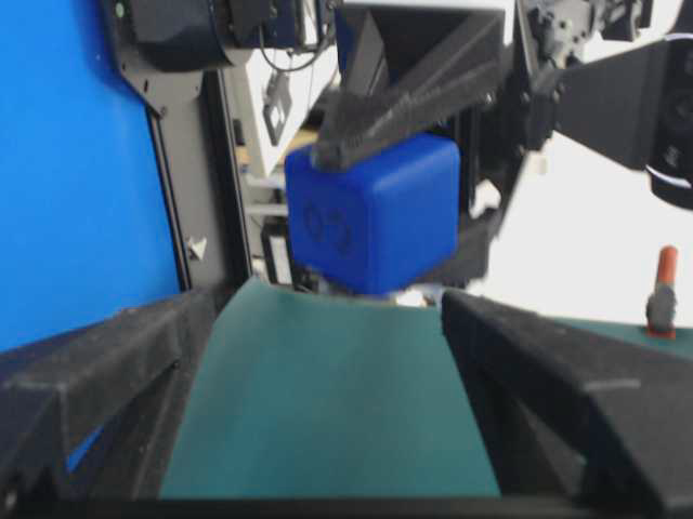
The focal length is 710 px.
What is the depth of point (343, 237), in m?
0.212
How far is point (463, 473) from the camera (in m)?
0.620
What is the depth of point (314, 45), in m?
0.637
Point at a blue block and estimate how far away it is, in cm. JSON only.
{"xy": [374, 224], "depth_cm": 20.3}
